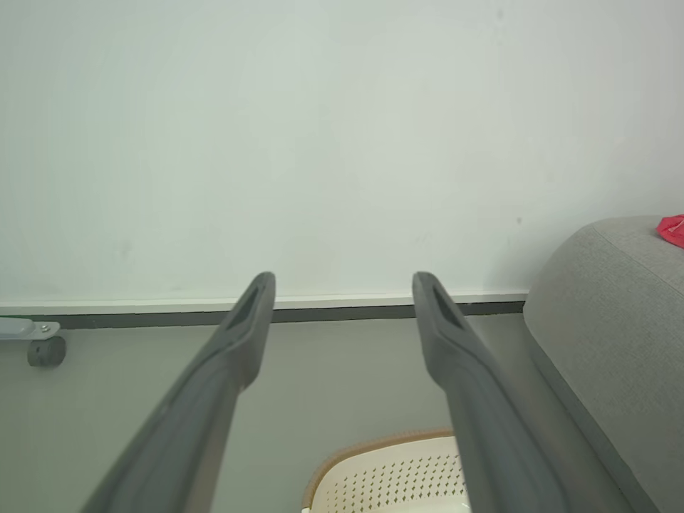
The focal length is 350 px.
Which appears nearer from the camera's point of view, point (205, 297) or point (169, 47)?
point (169, 47)

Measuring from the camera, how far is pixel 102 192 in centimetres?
56.4

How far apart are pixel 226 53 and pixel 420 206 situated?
406 millimetres

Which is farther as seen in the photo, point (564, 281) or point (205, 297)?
point (205, 297)

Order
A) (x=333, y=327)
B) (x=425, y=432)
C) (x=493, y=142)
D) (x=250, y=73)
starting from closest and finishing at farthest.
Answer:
(x=425, y=432), (x=250, y=73), (x=493, y=142), (x=333, y=327)

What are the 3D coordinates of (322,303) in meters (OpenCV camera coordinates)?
(-0.041, 0.102, 0.732)

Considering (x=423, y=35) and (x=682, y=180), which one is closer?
(x=423, y=35)

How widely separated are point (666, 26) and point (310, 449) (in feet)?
2.971

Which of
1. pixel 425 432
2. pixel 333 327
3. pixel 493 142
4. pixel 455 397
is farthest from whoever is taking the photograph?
pixel 333 327

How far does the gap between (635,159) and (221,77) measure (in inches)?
30.46

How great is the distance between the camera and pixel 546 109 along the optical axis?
0.587m

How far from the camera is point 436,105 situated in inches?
22.17

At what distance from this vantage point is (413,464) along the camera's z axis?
0.441m

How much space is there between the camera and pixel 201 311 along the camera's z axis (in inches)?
27.92

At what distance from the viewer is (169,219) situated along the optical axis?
60.4 centimetres

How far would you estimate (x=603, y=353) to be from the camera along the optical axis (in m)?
0.480

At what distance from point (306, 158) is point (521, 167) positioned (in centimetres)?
39.8

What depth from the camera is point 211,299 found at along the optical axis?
0.702m

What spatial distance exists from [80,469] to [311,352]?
416mm

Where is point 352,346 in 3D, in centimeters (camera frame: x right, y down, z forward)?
(2.3, 19.1, 71.9)

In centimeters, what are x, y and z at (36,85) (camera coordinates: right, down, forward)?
(-43.8, -24.6, 47.5)

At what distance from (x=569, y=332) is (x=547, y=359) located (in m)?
0.082

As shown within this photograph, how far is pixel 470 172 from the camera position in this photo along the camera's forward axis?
63.0cm
